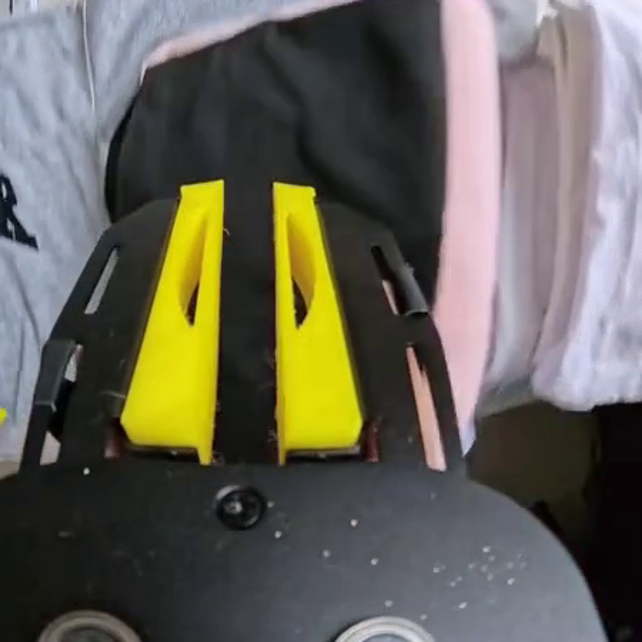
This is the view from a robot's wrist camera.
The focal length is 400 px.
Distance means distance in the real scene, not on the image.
### What is the direct line distance between pixel (47, 286) and pixel (549, 60)? Roughly is fine.
about 22 in

### Is distance camera to pixel (47, 286) smaller than 7 in? (yes/no)
no

### Which is at a greater distance from the camera, pixel (465, 181) or pixel (306, 217)?
pixel (465, 181)

### How much more distant than pixel (193, 474) is pixel (468, 298)? Roughly is fine.
about 6 in

### From where this photo was taken, how far away is pixel (334, 26)? Roughly is fine.
about 7 in

### what's the real distance pixel (334, 26) to pixel (468, 298)
Roughly is fine.
about 6 in

